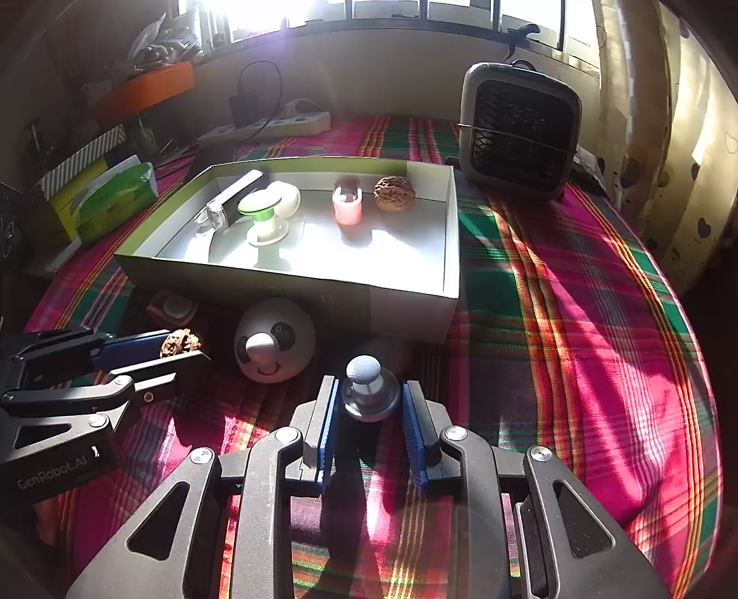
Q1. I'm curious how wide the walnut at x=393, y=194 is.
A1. 0.031 metres, roughly.

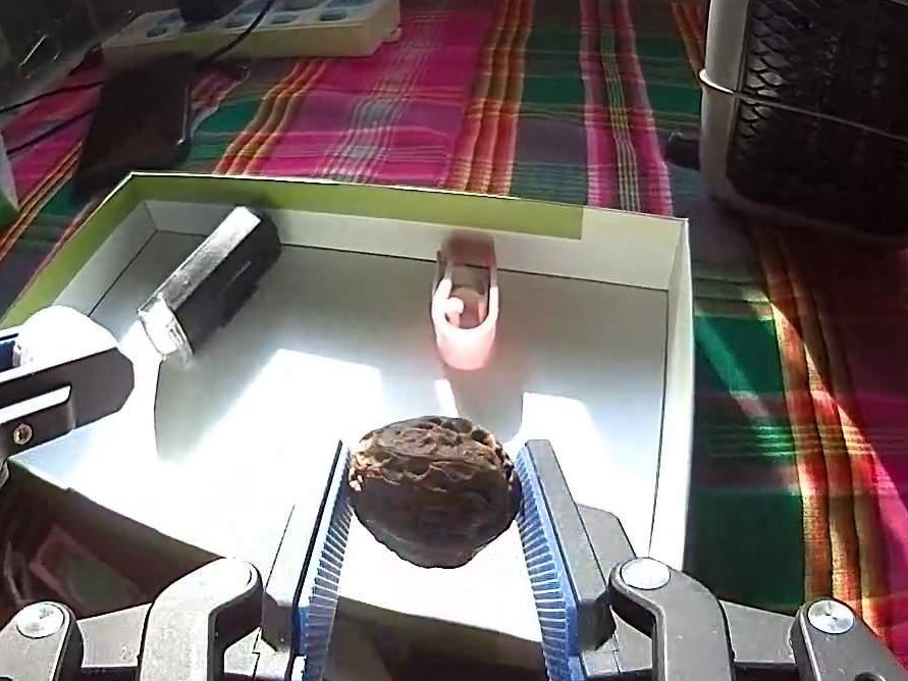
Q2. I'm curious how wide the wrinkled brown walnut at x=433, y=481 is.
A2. 0.028 metres, roughly.

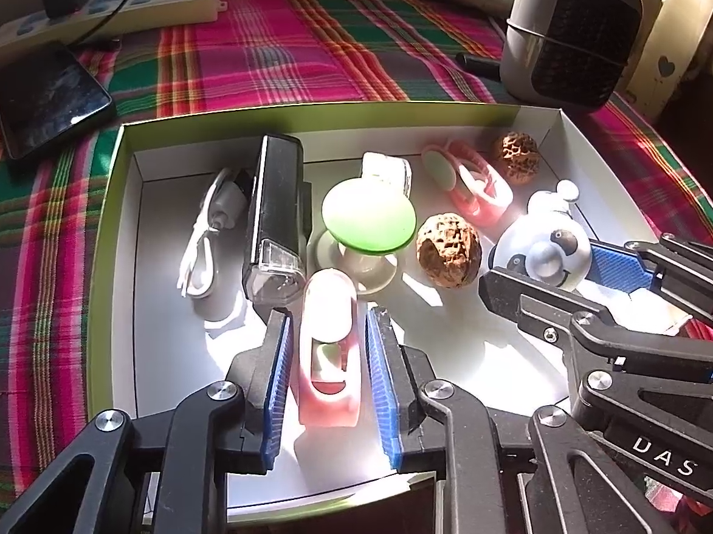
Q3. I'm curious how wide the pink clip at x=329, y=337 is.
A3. 0.018 metres, roughly.

